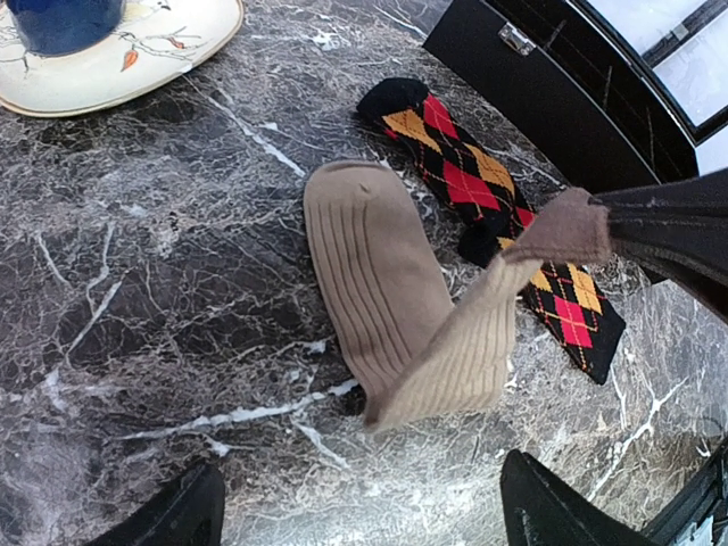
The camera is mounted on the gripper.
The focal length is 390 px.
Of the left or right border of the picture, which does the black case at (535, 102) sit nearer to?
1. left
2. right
2.

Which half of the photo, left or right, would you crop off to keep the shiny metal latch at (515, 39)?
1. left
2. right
1.

